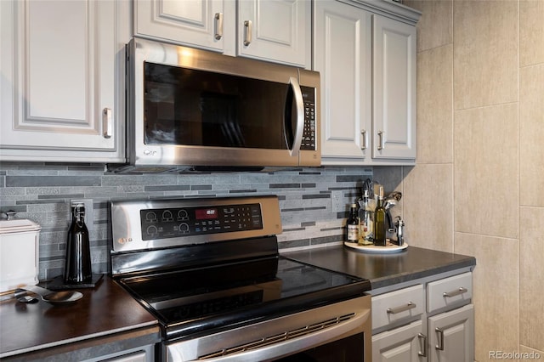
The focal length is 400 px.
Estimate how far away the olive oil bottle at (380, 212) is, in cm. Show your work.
Endpoints: (380, 186), (380, 246)
True size ≈ 31.5 cm
Size in pixels = 246 − 186 = 60 px
Depth = focal length × true size / size in pixels = 400 × 31.5 / 60 = 210.0 cm
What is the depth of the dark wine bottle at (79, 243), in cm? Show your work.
Endpoints: (78, 202), (77, 284)
True size ≈ 28.8 cm
Size in pixels = √((78 − 77)² + (284 − 202)²) = 82 px
Depth = focal length × true size / size in pixels = 400 × 28.8 / 82 = 140.5 cm
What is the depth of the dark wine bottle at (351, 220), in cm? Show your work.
Endpoints: (352, 203), (351, 242)
True size ≈ 21.8 cm
Size in pixels = √((352 − 351)² + (242 − 203)²) = 39 px
Depth = focal length × true size / size in pixels = 400 × 21.8 / 39 = 223.6 cm
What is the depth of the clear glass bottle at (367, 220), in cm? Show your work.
Endpoints: (366, 189), (364, 245)
True size ≈ 30.3 cm
Size in pixels = √((366 − 364)² + (245 − 189)²) = 56 px
Depth = focal length × true size / size in pixels = 400 × 30.3 / 56 = 216.4 cm
